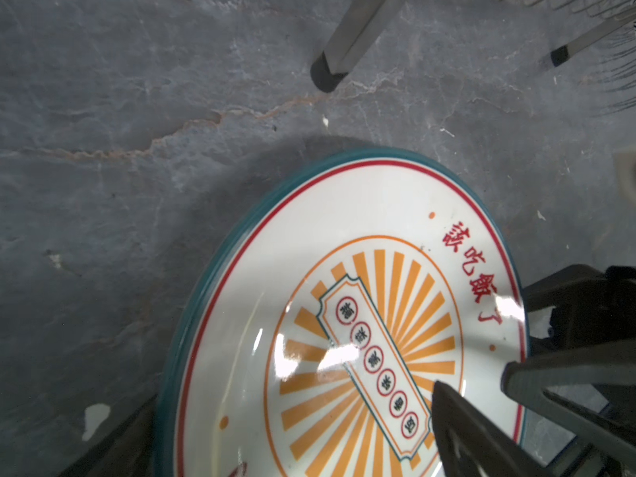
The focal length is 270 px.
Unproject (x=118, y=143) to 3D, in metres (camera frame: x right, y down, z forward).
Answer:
(-0.073, -0.032, 0.095)

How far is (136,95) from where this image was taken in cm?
9.9

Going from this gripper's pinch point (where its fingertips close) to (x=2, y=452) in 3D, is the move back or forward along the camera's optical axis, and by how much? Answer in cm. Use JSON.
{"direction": "back", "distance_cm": 1.9}

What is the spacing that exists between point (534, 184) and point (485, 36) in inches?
4.96

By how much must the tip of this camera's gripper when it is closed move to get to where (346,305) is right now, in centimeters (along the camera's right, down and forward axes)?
(1.7, -2.2, 3.2)

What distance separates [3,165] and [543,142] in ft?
1.22

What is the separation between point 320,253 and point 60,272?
91 mm

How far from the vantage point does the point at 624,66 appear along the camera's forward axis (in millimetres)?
417

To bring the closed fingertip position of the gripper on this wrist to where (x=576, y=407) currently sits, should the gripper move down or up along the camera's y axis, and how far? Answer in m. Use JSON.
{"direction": "down", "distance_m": 0.022}

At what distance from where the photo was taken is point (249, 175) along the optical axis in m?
0.12

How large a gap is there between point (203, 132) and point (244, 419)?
106 mm

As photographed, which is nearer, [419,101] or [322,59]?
[322,59]

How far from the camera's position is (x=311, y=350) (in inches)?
4.50

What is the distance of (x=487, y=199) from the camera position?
21.0 centimetres

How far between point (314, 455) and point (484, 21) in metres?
0.32

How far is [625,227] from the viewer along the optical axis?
1.190 feet

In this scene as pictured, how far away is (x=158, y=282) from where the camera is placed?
97 mm

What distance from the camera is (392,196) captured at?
0.433 feet

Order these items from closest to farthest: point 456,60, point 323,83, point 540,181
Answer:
1. point 323,83
2. point 456,60
3. point 540,181

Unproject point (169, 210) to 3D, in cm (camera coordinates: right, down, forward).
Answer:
(-5.8, -1.0, 10.1)

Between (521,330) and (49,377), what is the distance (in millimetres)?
226

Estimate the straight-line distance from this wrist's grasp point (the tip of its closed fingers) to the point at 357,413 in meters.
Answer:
0.04

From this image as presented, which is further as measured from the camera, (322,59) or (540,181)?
(540,181)

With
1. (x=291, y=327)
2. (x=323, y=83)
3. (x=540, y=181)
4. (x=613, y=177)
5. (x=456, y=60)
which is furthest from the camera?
(x=613, y=177)

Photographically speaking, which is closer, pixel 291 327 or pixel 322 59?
pixel 291 327

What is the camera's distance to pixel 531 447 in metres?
0.21

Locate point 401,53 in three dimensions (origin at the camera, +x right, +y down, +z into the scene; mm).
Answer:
(53, -111, 175)
